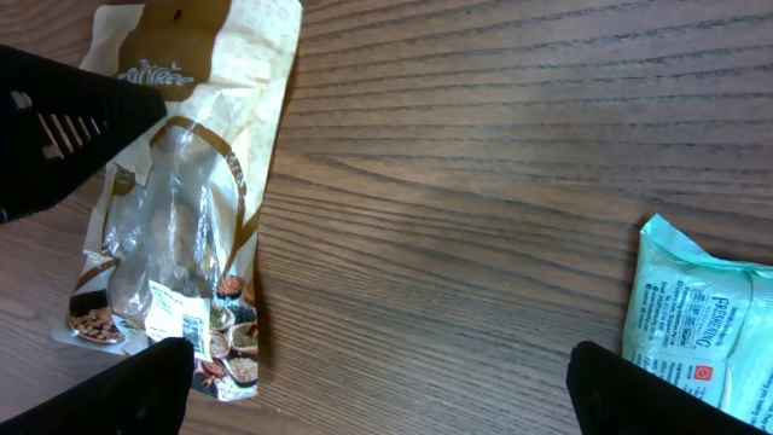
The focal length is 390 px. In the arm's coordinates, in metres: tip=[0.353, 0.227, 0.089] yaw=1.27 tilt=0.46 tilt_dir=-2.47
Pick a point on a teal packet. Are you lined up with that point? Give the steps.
Teal packet: pixel (698, 320)
Going straight down, the gripper lands at: (461, 257)
Offset right in the image ≈ 0.084 m
Offset up in the image ≈ -0.005 m
Image right, in the arm's axes = (cos(yaw), sin(yaw)) = (cos(1.27), sin(1.27)) = (0.296, 0.955)
Image up, in the arm's axes = (-sin(yaw), cos(yaw)) = (-0.955, 0.296)
Move = offset right * image right + offset up * image up = 0.084 * (0.296, 0.955) + (-0.005) * (-0.955, 0.296) = (0.030, 0.079) m
Target = tip + move = (0.353, 0.227) + (0.030, 0.079) = (0.383, 0.306) m
Distance to move = sqrt(0.030^2 + 0.079^2) = 0.085 m
Lined up (within 0.02 m)? 0.085 >= 0.02, so no
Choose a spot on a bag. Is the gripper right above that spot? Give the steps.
Bag: pixel (164, 285)
Going straight down, the gripper lands at: (461, 257)
Offset right in the image ≈ -0.162 m
Offset up in the image ≈ -0.029 m
Image right, in the arm's axes = (cos(yaw), sin(yaw)) = (cos(1.27), sin(1.27)) = (0.296, 0.955)
Image up, in the arm's axes = (-sin(yaw), cos(yaw)) = (-0.955, 0.296)
Move = offset right * image right + offset up * image up = -0.162 * (0.296, 0.955) + (-0.029) * (-0.955, 0.296) = (-0.020, -0.163) m
Target = tip + move = (0.353, 0.227) + (-0.020, -0.163) = (0.333, 0.064) m
Distance to move = sqrt((-0.020)^2 + (-0.163)^2) = 0.164 m
Lined up (within 0.02 m)? 0.164 >= 0.02, so no
